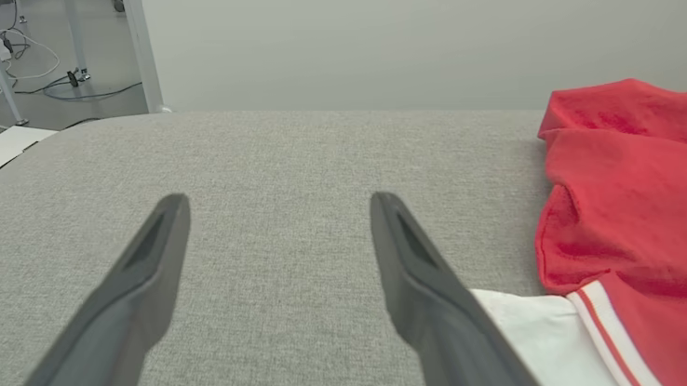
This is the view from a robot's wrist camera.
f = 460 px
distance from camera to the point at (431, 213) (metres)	0.301
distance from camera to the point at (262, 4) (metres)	0.610
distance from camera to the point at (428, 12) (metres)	0.614
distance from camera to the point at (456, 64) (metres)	0.657
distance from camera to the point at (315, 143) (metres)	0.377
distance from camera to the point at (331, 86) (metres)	0.683
